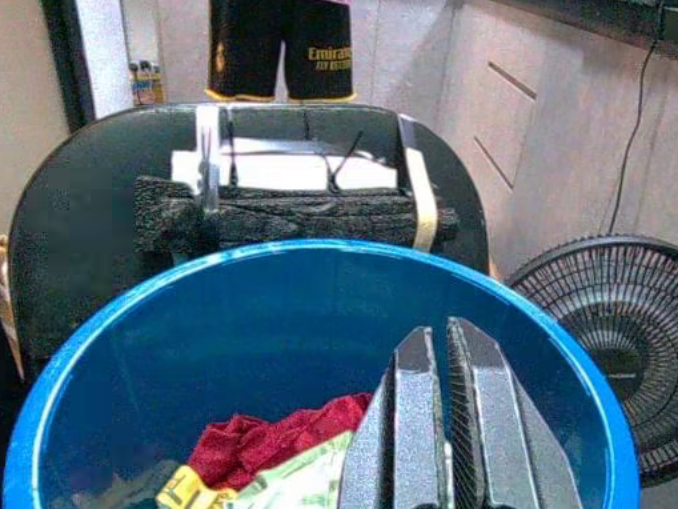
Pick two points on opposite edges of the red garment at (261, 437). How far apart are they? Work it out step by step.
Real size ≈ 12.4 cm
Edge pixels: (196, 471), (339, 397)
Size in pixels = √((339 - 196)² + (471 - 397)²) = 161 px
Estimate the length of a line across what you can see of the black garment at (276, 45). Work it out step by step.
Real size ≈ 30.8 cm
Edge pixels: (211, 45), (350, 45)
Size in pixels = 350 - 211 = 139 px
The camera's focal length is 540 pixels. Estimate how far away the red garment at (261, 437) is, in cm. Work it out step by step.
Distance = focal length · real size / size in pixels = 540 · 12.4 / 161 = 41.6 cm
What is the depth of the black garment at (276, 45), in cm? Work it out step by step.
Distance = focal length · real size / size in pixels = 540 · 30.8 / 139 = 119.7 cm
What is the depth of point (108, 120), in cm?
43.5
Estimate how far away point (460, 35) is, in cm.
184.0
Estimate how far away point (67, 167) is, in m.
0.421
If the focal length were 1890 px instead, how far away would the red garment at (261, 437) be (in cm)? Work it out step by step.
Distance = focal length · real size / size in pixels = 1890 · 12.4 / 161 = 145.6 cm
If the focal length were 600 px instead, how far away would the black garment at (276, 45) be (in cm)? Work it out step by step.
Distance = focal length · real size / size in pixels = 600 · 30.8 / 139 = 132.9 cm
